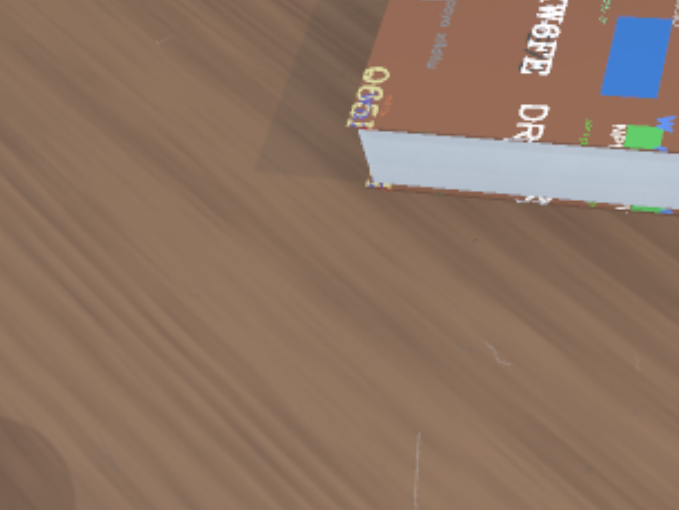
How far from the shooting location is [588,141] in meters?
0.390

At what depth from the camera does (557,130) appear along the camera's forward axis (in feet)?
1.291

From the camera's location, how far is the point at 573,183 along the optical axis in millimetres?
406

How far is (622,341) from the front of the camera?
38.5 centimetres
